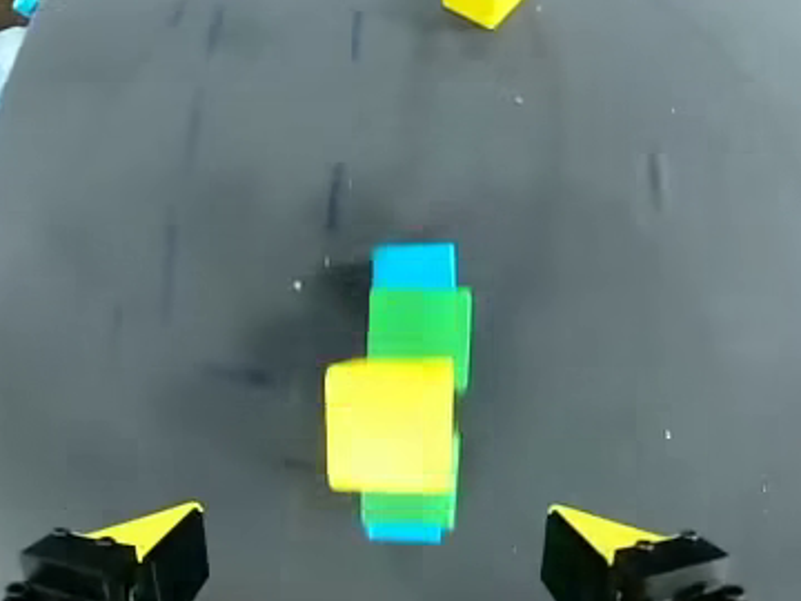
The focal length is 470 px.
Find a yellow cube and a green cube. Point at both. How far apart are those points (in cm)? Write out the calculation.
Yellow cube: pixel (388, 404), depth ≈ 11.1 cm
Green cube: pixel (412, 321), depth ≈ 13.8 cm
Offset across the image ≈ 2.2 cm
Depth offset = 13.8 - 11.1 = 2.7 cm
Distance = √(offset across the image² + depth offset²) = √(2.2² + 2.7²) = 3.5 cm
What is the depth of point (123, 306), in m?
0.23
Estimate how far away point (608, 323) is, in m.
0.18
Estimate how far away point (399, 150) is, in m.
0.20
